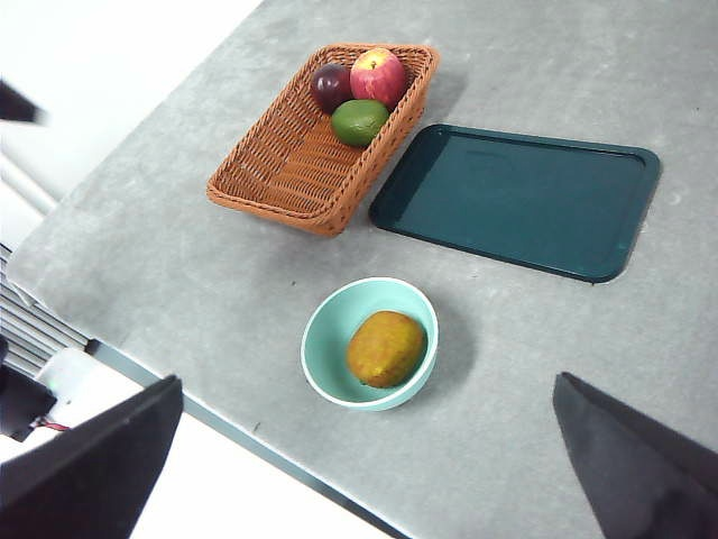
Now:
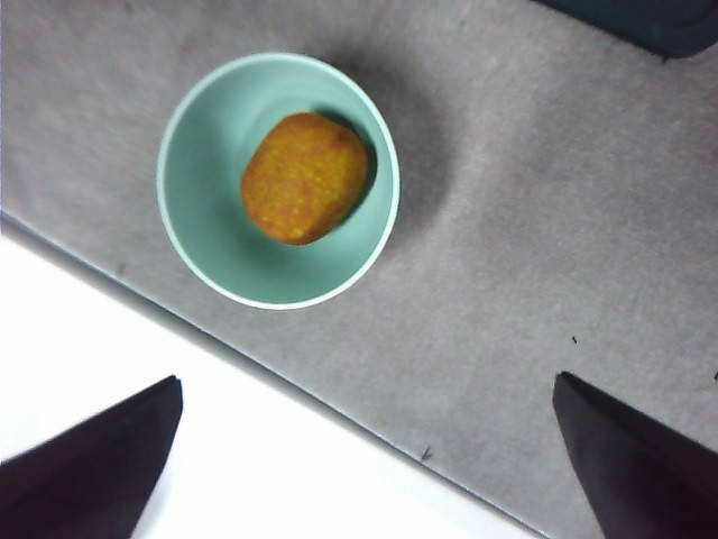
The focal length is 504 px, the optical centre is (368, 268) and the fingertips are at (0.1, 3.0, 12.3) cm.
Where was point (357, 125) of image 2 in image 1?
[416, 319]
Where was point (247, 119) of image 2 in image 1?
[353, 321]
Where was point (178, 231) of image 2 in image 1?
[309, 368]
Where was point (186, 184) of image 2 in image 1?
[316, 349]
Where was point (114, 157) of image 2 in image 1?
[269, 357]
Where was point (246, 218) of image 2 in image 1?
[346, 371]
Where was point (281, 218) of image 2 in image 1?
[369, 360]
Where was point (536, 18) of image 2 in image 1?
[515, 271]
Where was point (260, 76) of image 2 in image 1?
[364, 293]
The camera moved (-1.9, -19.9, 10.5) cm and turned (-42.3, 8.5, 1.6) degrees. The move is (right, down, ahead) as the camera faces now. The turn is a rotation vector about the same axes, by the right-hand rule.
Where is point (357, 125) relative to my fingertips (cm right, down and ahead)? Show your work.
In image 1: (416, 319)
Lens distortion: small
Without the rotation = (416, 319) rotated by (42.3, -8.5, -1.6) degrees = (335, -106)
Disparity in y = -106 - 125 = -231 px
Pixels from centre = -106 - 268 = -374 px
Depth = (focal length * move down - pixels from centre * move ahead) / disparity = (504 * (-19.9) - (-374) * 10.5) / (-231) = (-10029.6 - (-3927)) / (-231) = -6102.6 / (-231) = 26.4 cm
Right of the camera = (x - centre x) * depth / focal length = (357 - 368) * 26.4 / 504 = -0.6 cm
Down from the camera = (y - centre y) * depth / focal length = (125 - 268) * 26.4 / 504 = -7.5 cm
Offset = (right, down, depth) - fingertips = (-0.6, -7.5, 26.4) - (0.1, 3.0, 12.3) = (-0.7, -10.5, 14.1) cm
Between the fingers? no
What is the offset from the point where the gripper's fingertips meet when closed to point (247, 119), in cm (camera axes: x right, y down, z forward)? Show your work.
In image 1: (353, 321)
Lens distortion: small
Without the rotation = (353, 321) rotated by (42.3, -8.5, -1.6) degrees = (256, -104)
Disparity in y = -104 - 119 = -223 px
Pixels from centre = -104 - 268 = -372 px
Depth = (focal length * move down - pixels from centre * move ahead) / disparity = (504 * (-19.9) - (-372) * 10.5) / (-223) = (-10029.6 - (-3906)) / (-223) = -6123.6 / (-223) = 27.5 cm
Right of the camera = (x - centre x) * depth / focal length = (247 - 368) * 27.5 / 504 = -6.6 cm
Down from the camera = (y - centre y) * depth / focal length = (119 - 268) * 27.5 / 504 = -8.1 cm
Offset = (right, down, depth) - fingertips = (-6.6, -8.1, 27.5) - (0.1, 3.0, 12.3) = (-6.7, -11.1, 15.2) cm
Between the fingers? no
